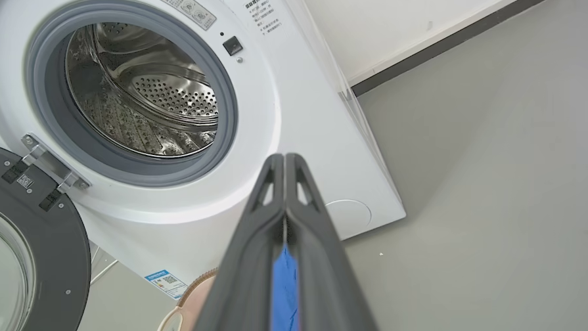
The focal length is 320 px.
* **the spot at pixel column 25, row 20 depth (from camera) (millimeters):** 430
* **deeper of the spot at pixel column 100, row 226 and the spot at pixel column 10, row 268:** spot at pixel column 100, row 226
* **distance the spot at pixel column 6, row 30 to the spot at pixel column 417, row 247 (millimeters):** 777
